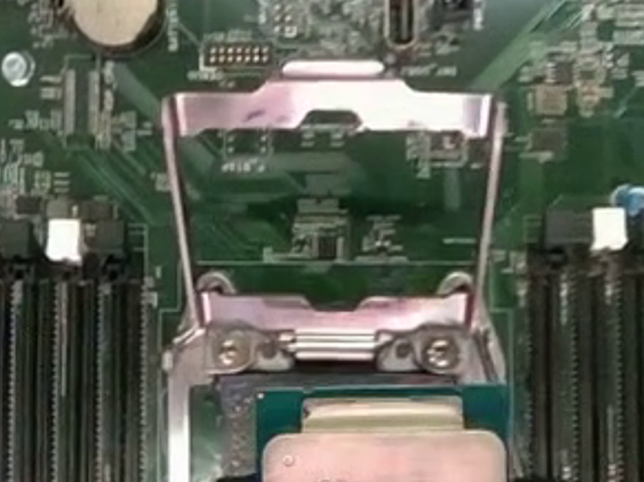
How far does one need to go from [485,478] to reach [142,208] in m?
0.10

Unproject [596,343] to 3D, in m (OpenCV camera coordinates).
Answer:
(0.061, 0.023, 0.198)

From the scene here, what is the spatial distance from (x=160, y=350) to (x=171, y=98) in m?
0.06

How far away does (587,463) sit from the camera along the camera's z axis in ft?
0.65

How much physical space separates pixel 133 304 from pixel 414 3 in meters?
0.09

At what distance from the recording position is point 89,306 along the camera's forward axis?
200mm

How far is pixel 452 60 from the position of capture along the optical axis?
20.1cm

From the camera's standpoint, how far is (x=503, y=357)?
0.20m

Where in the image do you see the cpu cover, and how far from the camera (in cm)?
(339,109), 19.9 cm

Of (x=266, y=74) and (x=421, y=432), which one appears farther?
(x=266, y=74)

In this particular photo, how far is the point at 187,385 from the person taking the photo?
200mm

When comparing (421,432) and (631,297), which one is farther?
(631,297)

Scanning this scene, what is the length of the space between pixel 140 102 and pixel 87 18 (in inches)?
0.88

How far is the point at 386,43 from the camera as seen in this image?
0.655 ft

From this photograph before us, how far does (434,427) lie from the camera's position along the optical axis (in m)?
0.16

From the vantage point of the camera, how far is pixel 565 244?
18.4 cm

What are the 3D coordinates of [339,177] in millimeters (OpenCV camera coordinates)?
(4, -15, 201)
